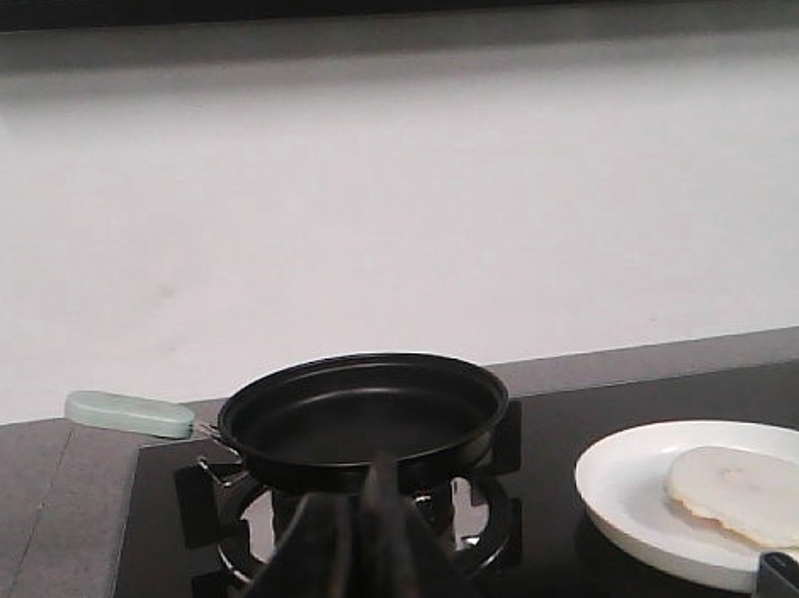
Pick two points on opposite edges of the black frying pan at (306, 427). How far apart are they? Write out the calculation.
True size ≈ 15.7 cm
Opposite edges: (218, 423), (497, 423)
Apparent size = 497 − 218 = 279 px
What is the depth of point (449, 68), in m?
0.70
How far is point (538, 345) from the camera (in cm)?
80.5
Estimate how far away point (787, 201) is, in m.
0.80
